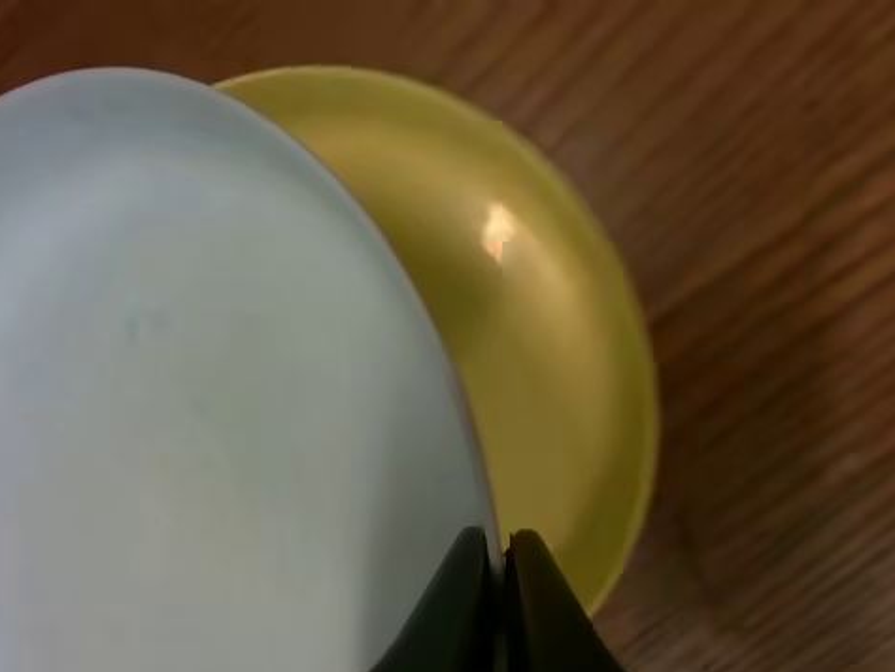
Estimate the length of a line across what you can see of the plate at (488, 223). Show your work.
Physical size ≈ 15.6 cm
Opposite edges: (352, 68), (641, 522)
Apparent size = √((641 − 352)² + (522 − 68)²) = 538 px
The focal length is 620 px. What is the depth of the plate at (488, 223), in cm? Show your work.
Distance from the camera = focal length × physical size ÷ apparent size = 620 × 15.6 ÷ 538 = 18.0 cm
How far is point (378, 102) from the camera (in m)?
0.18
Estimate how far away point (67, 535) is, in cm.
13.3
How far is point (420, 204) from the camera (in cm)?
18.2
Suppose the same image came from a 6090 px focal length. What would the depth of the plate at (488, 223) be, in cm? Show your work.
Distance from the camera = focal length × physical size ÷ apparent size = 6090 × 15.6 ÷ 538 = 176.6 cm
